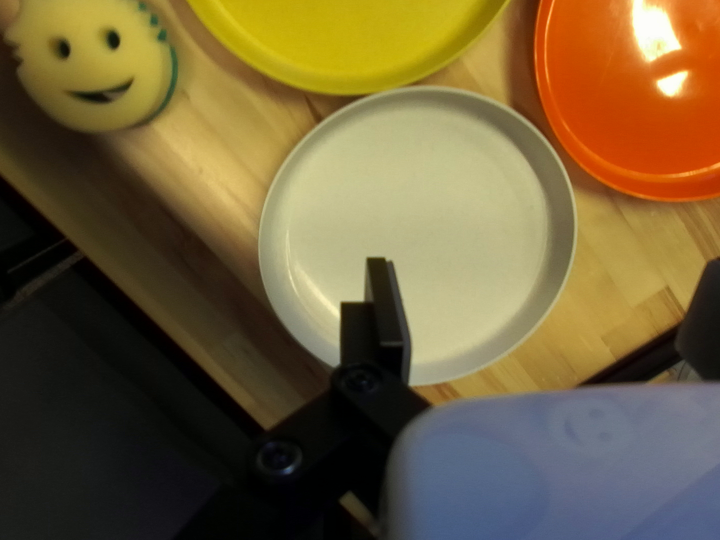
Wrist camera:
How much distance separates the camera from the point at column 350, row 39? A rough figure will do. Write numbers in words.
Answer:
thirty-nine centimetres
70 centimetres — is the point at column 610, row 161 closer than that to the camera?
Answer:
yep
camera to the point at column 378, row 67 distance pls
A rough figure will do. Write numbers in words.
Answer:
thirty-nine centimetres
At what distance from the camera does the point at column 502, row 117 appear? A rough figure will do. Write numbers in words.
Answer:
forty-one centimetres
